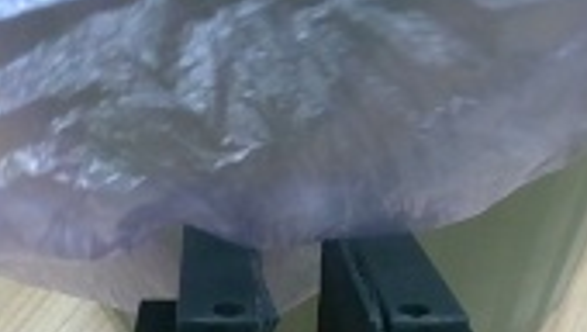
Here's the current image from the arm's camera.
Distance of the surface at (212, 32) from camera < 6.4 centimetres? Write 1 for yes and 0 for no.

0

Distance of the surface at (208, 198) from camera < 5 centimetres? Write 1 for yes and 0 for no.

0

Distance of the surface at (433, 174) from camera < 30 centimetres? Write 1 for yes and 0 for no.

1

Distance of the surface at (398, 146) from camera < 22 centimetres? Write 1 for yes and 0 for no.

1

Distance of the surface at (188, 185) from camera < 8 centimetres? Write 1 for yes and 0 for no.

0

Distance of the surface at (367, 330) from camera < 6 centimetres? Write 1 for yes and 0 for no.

0

